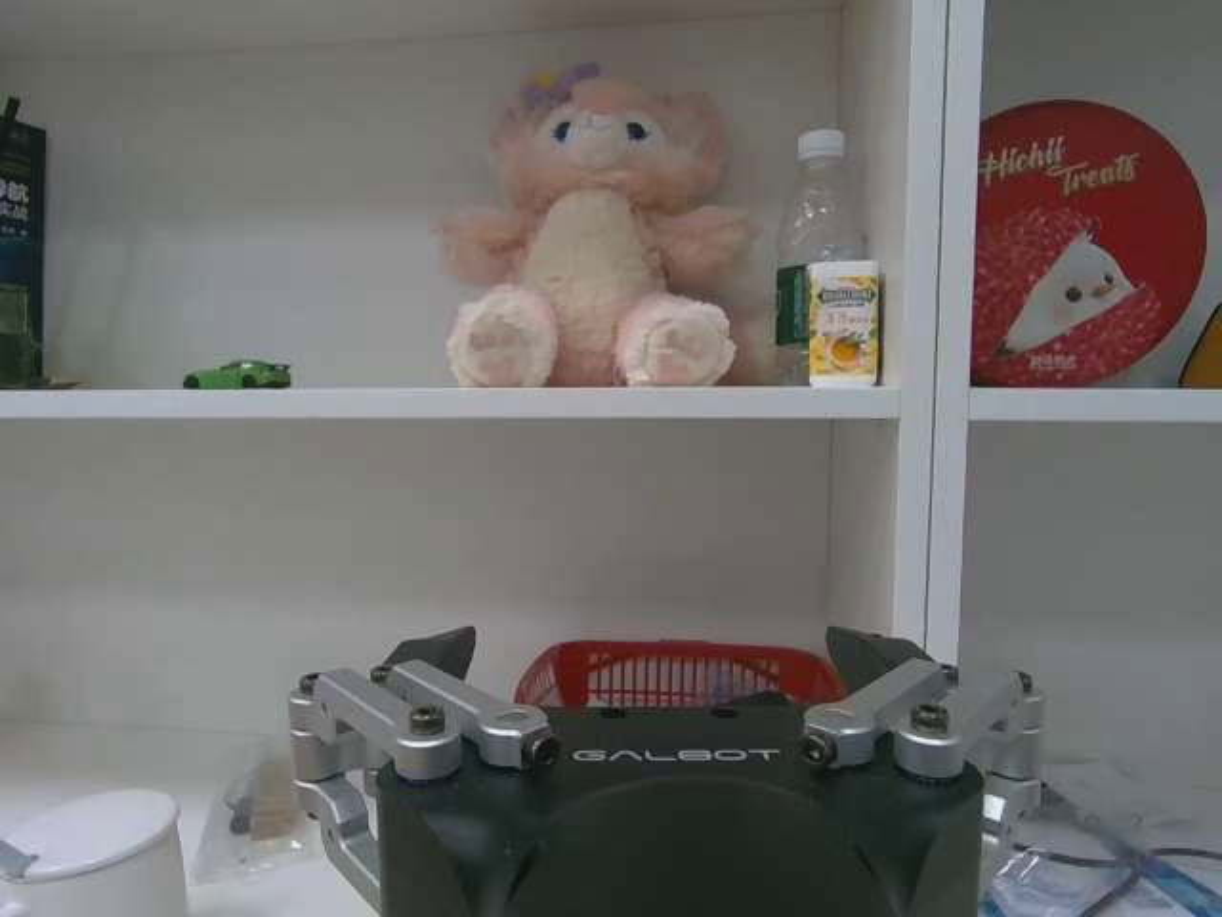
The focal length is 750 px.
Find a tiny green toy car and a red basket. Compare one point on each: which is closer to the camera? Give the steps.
Tiny green toy car: at (239, 373), depth ~ 57.4 cm
Red basket: at (678, 673), depth ~ 69.2 cm
Comparison: 57.4 < 69.2
Closer: tiny green toy car
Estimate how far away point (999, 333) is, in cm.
57.2
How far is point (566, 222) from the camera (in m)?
0.567
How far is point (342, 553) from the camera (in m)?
0.736
